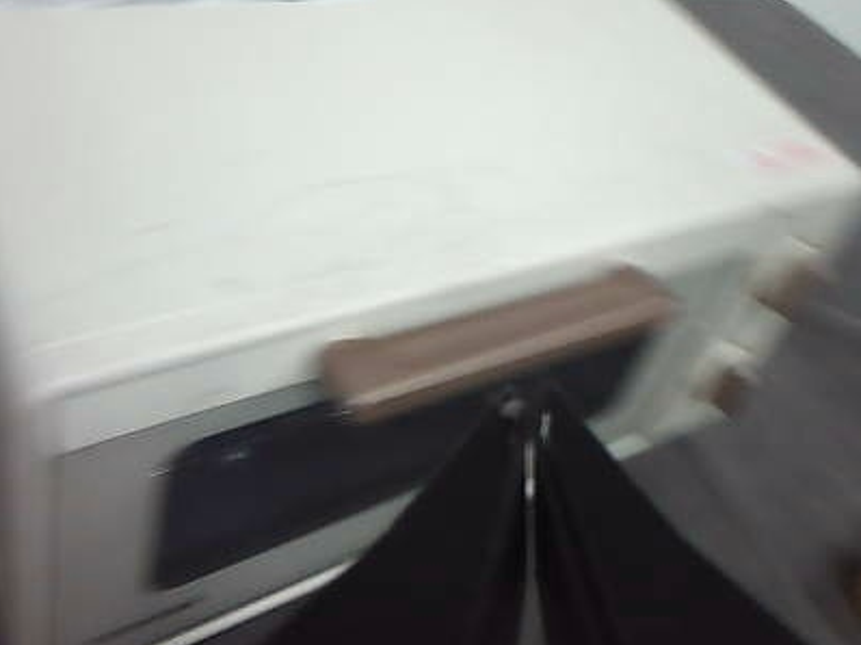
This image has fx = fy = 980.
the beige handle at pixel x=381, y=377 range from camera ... 302 mm
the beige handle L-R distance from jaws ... Left by 47 mm
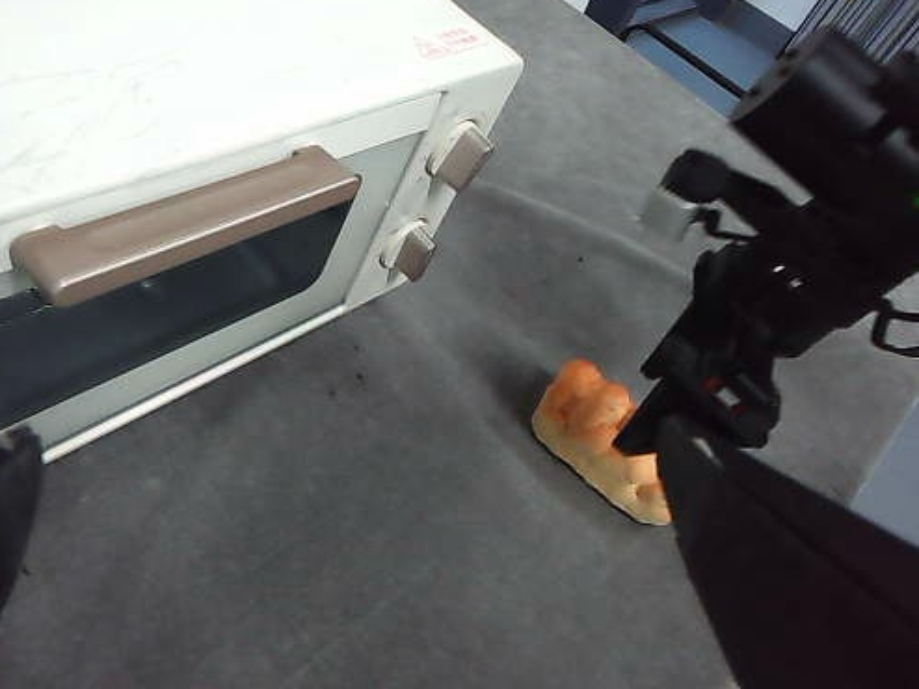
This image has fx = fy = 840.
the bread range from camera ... 513 mm
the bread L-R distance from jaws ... Right by 140 mm
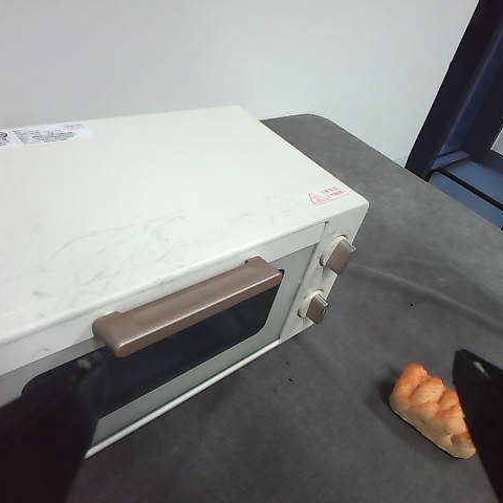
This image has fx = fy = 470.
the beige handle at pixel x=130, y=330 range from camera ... 282 mm
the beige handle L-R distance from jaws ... Left by 90 mm
